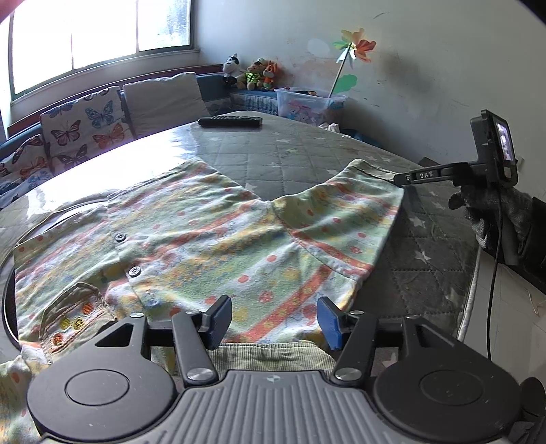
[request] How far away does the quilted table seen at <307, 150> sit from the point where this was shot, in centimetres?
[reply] 46 cm, roughly.
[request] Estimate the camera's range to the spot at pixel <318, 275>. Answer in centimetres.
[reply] The camera is 22 cm from the spot at pixel <318, 275>.
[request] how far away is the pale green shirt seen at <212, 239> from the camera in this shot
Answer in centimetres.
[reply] It's 25 cm away.
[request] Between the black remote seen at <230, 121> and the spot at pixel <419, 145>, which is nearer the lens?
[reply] The black remote seen at <230, 121> is closest.
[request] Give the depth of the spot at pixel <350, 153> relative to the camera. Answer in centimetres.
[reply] It's roughly 47 cm from the lens.
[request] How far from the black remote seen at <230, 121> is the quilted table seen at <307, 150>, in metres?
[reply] roughly 0.24 m
